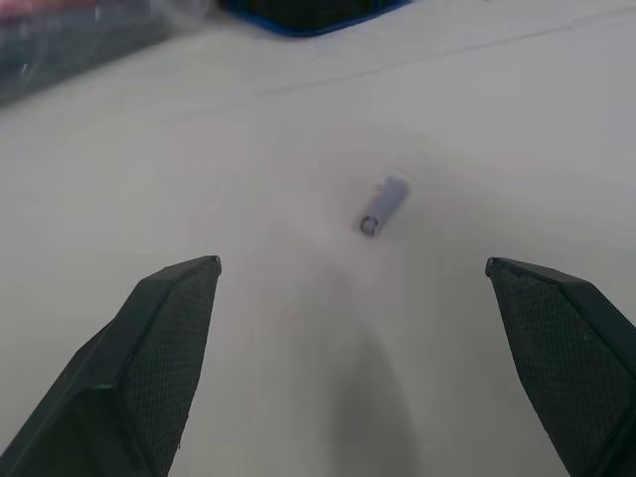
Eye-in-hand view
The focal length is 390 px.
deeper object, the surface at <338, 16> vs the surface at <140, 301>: the surface at <338, 16>
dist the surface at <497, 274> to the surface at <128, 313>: 8 centimeters
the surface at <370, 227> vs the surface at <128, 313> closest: the surface at <128, 313>
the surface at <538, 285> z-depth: 8 centimeters
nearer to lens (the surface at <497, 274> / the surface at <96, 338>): the surface at <96, 338>
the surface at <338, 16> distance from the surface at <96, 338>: 39 centimeters
